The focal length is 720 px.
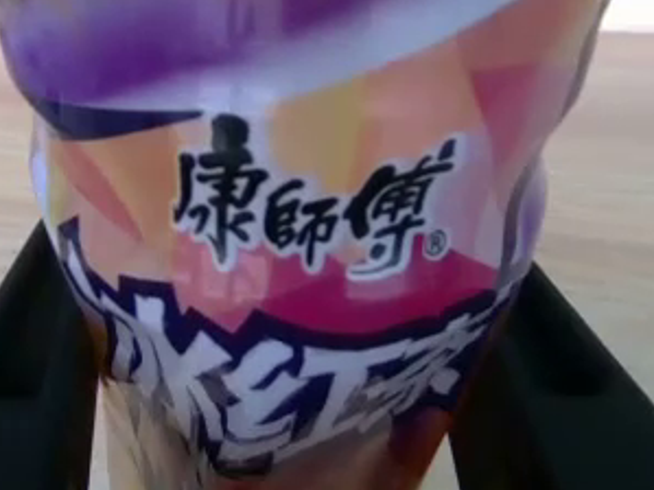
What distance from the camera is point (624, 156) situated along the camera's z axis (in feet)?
1.158

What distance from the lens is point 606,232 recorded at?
1.007 ft

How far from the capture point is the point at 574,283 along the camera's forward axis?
0.282 metres

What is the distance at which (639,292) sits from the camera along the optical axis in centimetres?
28.1

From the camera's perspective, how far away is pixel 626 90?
40.6 cm

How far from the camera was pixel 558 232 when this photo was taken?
1.002 ft

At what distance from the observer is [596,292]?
27.9 centimetres

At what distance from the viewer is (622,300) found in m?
0.276

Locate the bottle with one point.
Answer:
(311, 232)
